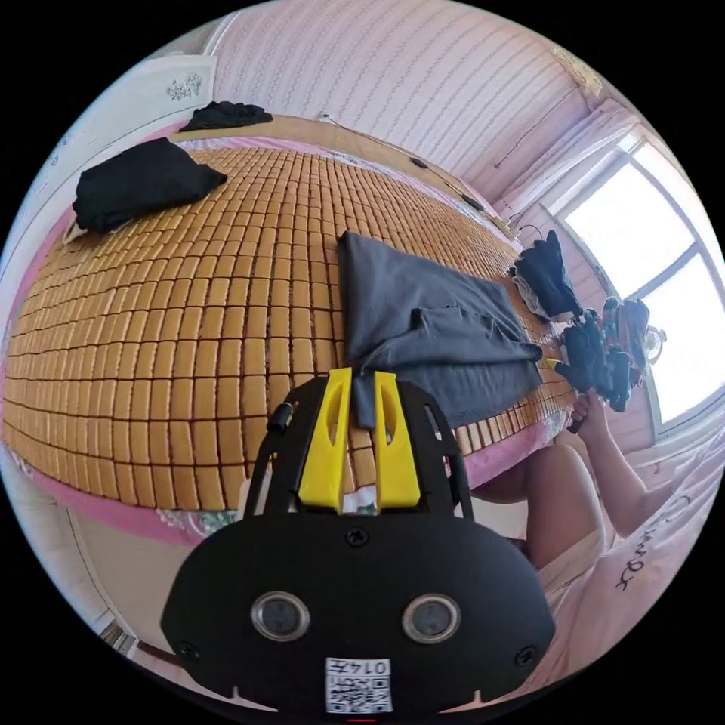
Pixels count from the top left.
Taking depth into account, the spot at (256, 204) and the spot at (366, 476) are 55 cm apart.
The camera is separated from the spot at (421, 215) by 62 cm.
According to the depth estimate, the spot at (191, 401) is 19 cm from the camera.
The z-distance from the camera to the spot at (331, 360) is 28 cm.
